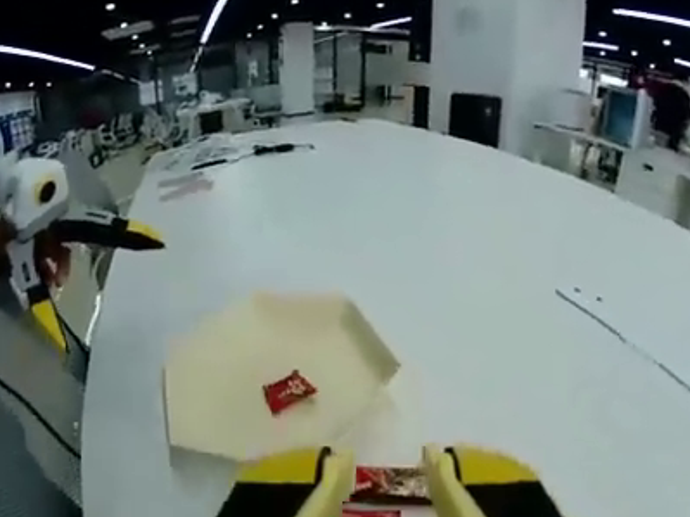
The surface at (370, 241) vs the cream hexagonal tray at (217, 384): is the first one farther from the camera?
Yes.

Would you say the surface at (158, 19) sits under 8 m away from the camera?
Yes.

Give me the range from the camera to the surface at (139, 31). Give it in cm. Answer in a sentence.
In this image, the depth of the surface at (139, 31) is roughly 473.1 cm.

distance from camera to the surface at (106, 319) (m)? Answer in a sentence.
The surface at (106, 319) appears at a camera distance of 0.414 m.

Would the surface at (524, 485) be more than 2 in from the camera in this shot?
Yes.

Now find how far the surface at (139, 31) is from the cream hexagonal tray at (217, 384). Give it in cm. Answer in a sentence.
The segment joining the cream hexagonal tray at (217, 384) and the surface at (139, 31) has a length of 704.7 cm.

